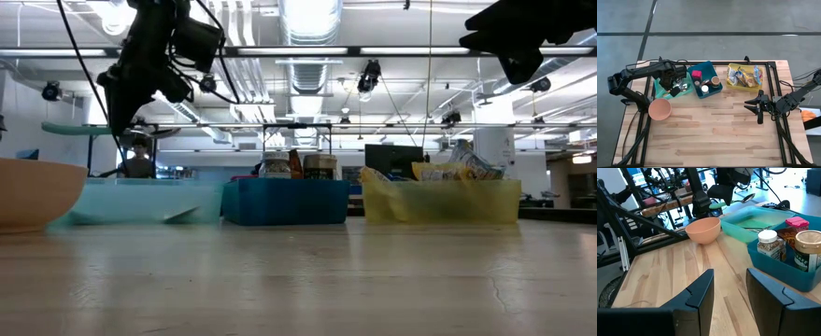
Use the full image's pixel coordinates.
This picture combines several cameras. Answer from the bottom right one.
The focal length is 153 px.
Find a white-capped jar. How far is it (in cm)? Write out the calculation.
Location: (767, 244)
Edge pixels: (768, 230), (768, 255)
Size in pixels = 255 − 230 = 25 px
Real size ≈ 6.4 cm
Distance from the camera = focal length × real size ÷ size in pixels = 153 × 6.4 ÷ 25 = 39.2 cm
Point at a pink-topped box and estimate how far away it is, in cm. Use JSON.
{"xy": [797, 223], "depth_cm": 43.2}
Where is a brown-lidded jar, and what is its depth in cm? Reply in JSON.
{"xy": [810, 249], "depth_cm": 29.9}
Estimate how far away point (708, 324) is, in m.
0.084
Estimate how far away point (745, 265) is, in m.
0.466
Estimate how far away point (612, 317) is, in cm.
3.4
